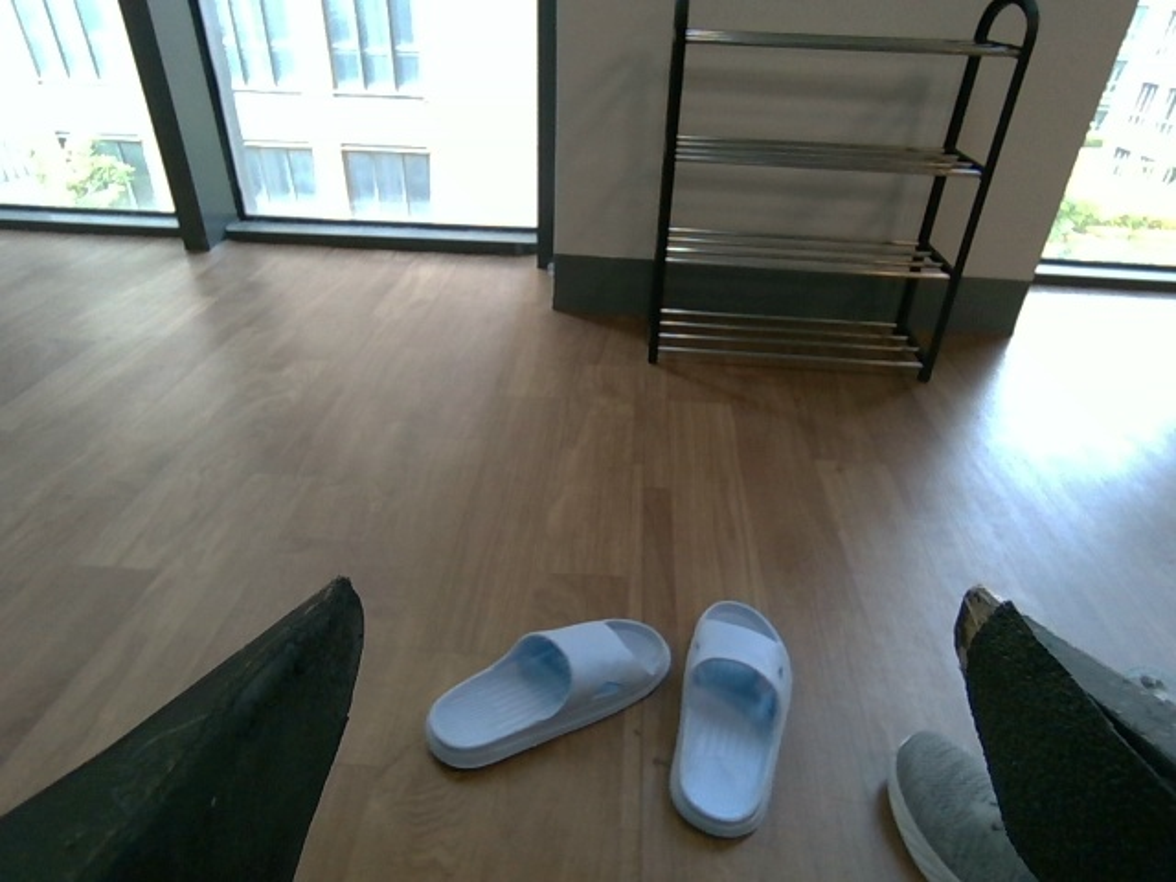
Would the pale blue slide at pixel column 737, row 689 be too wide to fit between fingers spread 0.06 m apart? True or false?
true
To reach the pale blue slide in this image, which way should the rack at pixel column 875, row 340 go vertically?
down
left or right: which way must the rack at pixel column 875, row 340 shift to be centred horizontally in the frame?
left
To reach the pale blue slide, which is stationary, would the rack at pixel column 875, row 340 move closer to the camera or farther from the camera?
closer
